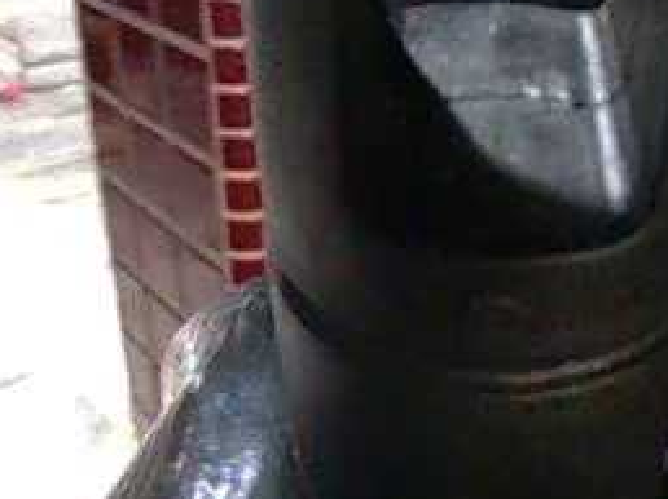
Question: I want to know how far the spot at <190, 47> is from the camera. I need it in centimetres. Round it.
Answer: Approximately 45 cm

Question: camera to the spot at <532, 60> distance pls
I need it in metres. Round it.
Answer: Approximately 0.06 m

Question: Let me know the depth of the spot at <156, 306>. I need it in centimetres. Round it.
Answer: Approximately 59 cm

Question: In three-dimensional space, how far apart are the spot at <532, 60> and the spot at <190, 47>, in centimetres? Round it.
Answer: Approximately 40 cm

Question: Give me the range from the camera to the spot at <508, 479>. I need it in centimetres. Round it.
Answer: Approximately 6 cm

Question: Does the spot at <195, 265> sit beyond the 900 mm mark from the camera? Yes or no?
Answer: No

